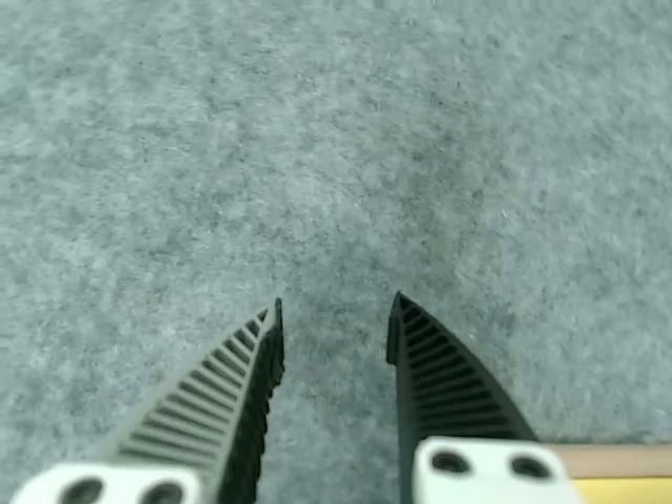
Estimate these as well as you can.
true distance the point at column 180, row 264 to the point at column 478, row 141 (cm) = 11.2
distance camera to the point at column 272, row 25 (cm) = 15.9
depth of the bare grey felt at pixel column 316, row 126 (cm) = 15.9
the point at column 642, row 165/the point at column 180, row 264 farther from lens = point at column 642, row 165
